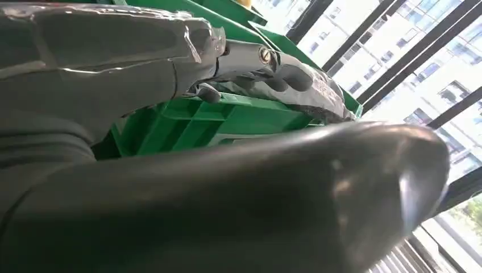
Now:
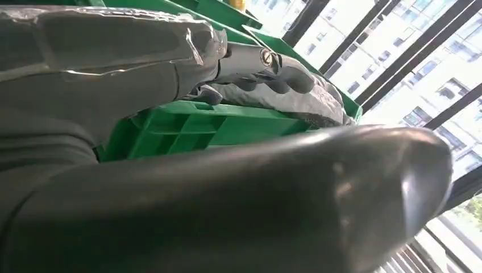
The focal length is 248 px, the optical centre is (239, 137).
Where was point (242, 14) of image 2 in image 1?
[248, 10]
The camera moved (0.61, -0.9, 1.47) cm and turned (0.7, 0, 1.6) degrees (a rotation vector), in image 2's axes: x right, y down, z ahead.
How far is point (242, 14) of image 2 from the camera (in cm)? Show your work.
In image 1: (248, 10)
Lens distortion: small
Without the rotation = (248, 10) rotated by (-0.7, 0, -1.6) degrees = (244, 14)
Disparity in x = 244 - 242 = 2 px, too small to triangulate
Depth ≈ 80.9 cm
